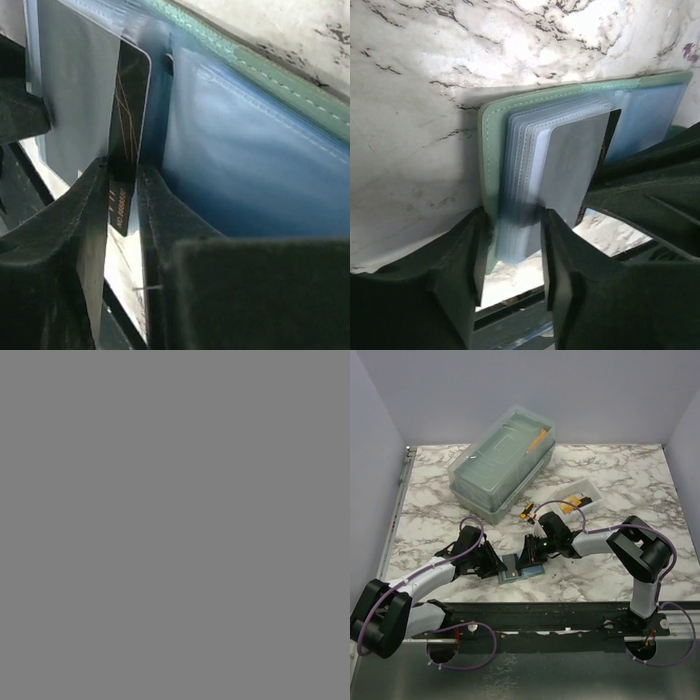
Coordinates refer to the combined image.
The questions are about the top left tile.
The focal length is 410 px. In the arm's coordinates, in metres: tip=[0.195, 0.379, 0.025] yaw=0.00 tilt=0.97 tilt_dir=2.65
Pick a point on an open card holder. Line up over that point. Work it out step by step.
Open card holder: at (347, 130)
Going straight down, the gripper lands at: (123, 168)
Error right in the picture ≈ 0.071 m
Error up in the picture ≈ 0.043 m
Picture right, in the arm's axes = (cos(yaw), sin(yaw)) = (cos(0.00), sin(0.00)) = (1.000, 0.000)
Picture up, in the arm's axes = (-sin(yaw), cos(yaw)) = (0.000, 1.000)
Move = error right · picture right + error up · picture up = 0.071 · (1.000, 0.000) + 0.043 · (0.000, 1.000) = (0.071, 0.043) m
Target = tip + move = (0.195, 0.379) + (0.071, 0.043) = (0.266, 0.422) m
Distance to move = √(0.071² + 0.043²) = 0.083 m
Lined up before moving (within 0.02 m)? 0.083 ≥ 0.02, so no
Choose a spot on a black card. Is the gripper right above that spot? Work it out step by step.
Black card: at (128, 111)
Going straight down, the gripper lands at: (123, 168)
Error right in the picture ≈ 0.010 m
Error up in the picture ≈ 0.028 m
Picture right, in the arm's axes = (cos(yaw), sin(yaw)) = (cos(0.00), sin(0.00)) = (1.000, 0.000)
Picture up, in the arm's axes = (-sin(yaw), cos(yaw)) = (0.000, 1.000)
Move = error right · picture right + error up · picture up = 0.010 · (1.000, 0.000) + 0.028 · (0.000, 1.000) = (0.010, 0.028) m
Target = tip + move = (0.195, 0.379) + (0.010, 0.028) = (0.205, 0.407) m
Distance to move = √(0.010² + 0.028²) = 0.030 m
Lined up (within 0.02 m)? 0.030 ≥ 0.02, so no
